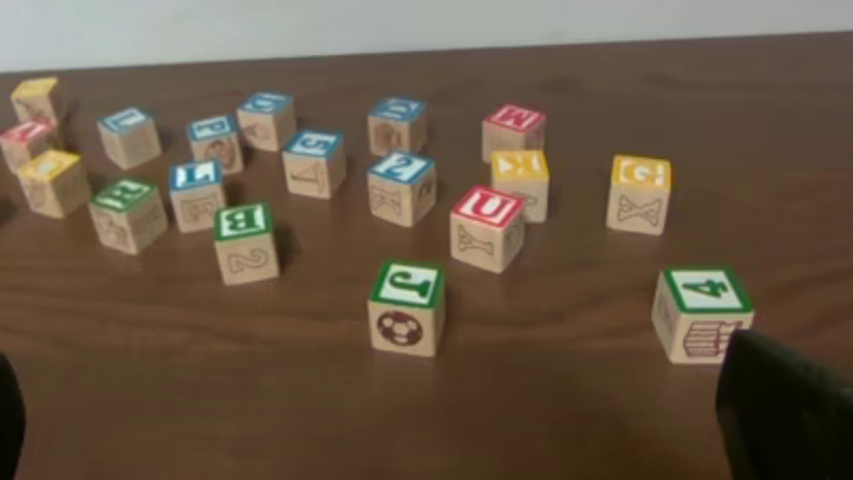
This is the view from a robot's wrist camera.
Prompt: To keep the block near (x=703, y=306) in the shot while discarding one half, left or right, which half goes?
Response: left

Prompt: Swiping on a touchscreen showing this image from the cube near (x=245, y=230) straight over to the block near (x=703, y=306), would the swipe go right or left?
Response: right

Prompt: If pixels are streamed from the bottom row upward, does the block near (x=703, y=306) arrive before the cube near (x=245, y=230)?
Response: yes

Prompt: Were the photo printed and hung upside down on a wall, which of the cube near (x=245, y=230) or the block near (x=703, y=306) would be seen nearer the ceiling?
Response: the block

